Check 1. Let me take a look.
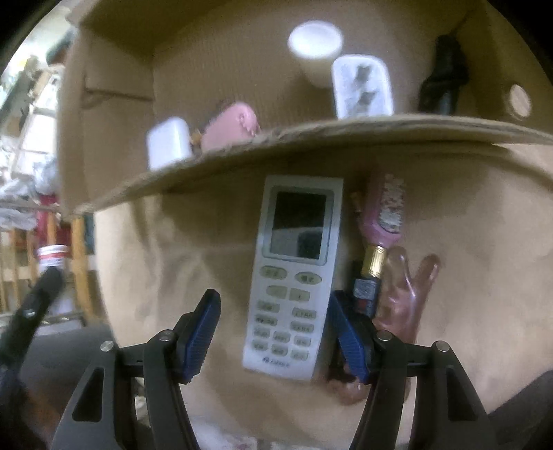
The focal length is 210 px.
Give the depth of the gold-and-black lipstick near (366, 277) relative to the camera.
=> Around 4.0 in
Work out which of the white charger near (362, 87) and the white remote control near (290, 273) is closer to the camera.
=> The white charger
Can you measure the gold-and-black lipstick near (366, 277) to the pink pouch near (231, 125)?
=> Around 4.6 in
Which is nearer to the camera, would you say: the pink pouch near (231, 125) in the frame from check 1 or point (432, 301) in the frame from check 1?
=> Point (432, 301) in the frame from check 1
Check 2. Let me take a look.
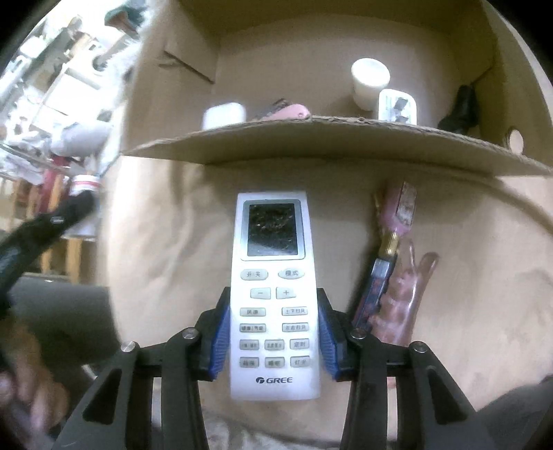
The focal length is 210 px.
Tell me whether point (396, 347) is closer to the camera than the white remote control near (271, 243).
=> Yes
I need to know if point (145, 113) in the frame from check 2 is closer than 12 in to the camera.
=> Yes
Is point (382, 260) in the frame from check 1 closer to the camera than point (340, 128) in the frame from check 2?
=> No
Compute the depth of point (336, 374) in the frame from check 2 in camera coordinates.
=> Around 2.4 in
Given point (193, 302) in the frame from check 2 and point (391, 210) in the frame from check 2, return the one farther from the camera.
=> Point (193, 302) in the frame from check 2
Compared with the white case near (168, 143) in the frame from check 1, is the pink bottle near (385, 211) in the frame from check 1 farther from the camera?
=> No
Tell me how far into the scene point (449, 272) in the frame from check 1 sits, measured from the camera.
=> Around 3.6 in
